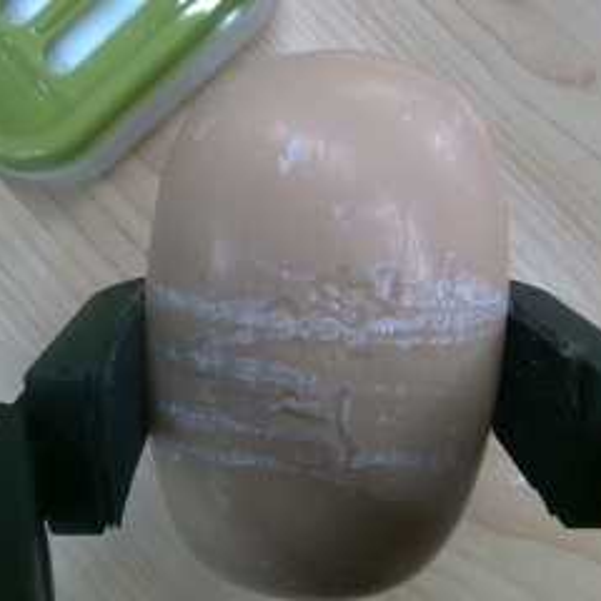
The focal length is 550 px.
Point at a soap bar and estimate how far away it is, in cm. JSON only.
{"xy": [326, 279], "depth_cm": 7.3}
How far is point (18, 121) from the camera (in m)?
0.142
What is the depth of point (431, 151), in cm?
7.5
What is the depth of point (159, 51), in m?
0.126
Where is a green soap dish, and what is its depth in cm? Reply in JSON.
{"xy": [51, 78], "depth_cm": 15.2}
